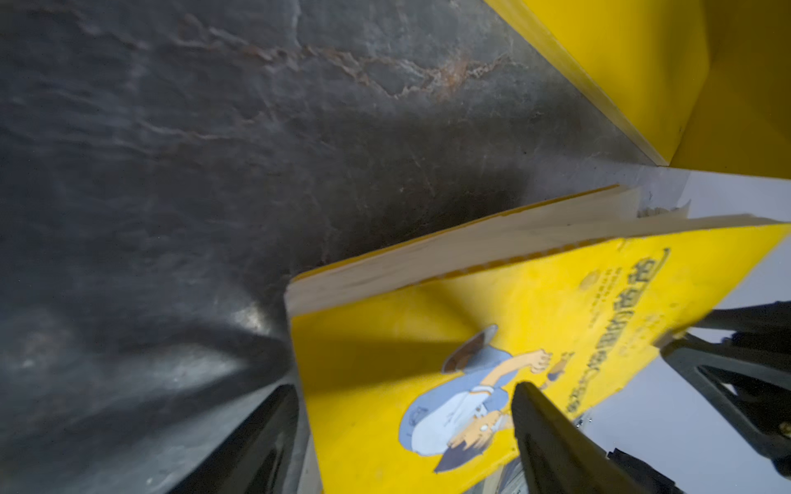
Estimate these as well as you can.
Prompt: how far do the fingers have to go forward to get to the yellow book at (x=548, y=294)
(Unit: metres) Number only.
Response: 0.02

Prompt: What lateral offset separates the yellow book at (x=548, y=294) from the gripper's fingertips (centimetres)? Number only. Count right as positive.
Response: 5

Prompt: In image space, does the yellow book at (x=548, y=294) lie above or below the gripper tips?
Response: above

